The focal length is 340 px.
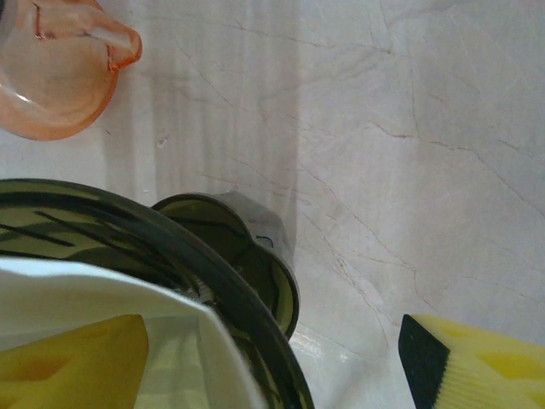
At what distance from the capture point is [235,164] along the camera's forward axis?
22.6cm

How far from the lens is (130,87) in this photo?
22.8 centimetres

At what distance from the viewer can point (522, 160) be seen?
211 mm

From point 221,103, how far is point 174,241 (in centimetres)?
18.3

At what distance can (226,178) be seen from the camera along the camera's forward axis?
0.227 m

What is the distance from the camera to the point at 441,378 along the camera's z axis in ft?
0.239

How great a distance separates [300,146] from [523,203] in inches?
5.83

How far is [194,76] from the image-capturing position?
22.3cm

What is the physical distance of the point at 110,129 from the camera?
23.1 centimetres

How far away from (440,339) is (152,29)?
0.788ft

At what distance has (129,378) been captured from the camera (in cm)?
8.3

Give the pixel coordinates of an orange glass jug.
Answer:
(51, 77)

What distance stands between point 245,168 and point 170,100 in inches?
2.70

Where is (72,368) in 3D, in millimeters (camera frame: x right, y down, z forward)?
(-38, 31, 64)

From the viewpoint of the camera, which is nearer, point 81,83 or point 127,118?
point 81,83

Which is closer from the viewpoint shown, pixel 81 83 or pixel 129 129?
pixel 81 83

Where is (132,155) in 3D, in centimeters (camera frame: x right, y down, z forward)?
(-9.4, -3.5, 23.2)
